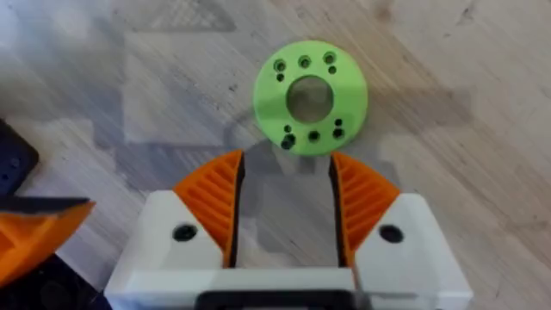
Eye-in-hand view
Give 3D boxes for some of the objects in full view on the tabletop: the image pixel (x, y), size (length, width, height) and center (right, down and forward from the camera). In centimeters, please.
green plastic disc: [294, 62], [8.5, 8.4, 2.1], [2.7, -4.4, 24.8] cm

